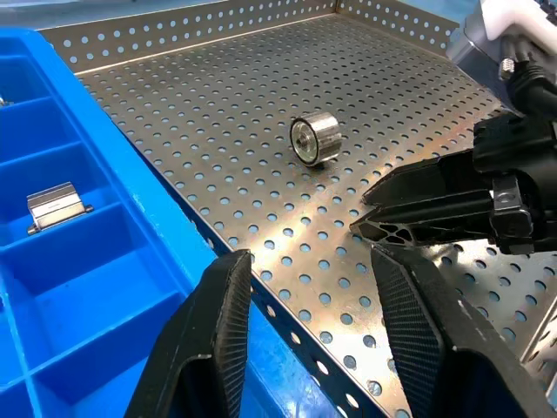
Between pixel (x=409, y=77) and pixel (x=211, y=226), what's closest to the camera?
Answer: Pixel (x=211, y=226)
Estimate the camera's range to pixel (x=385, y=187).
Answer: Approx. 24.1 centimeters
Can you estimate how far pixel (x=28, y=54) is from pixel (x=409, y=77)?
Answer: Approx. 39.8 centimeters
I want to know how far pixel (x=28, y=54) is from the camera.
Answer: Approx. 21.0 centimeters
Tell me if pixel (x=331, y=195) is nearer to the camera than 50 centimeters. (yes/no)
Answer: Yes
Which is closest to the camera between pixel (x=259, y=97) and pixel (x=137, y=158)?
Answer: Pixel (x=137, y=158)
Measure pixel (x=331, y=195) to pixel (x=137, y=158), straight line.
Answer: Approx. 15.3 centimeters
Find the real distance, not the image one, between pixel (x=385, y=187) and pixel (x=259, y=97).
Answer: Approx. 18.8 centimeters
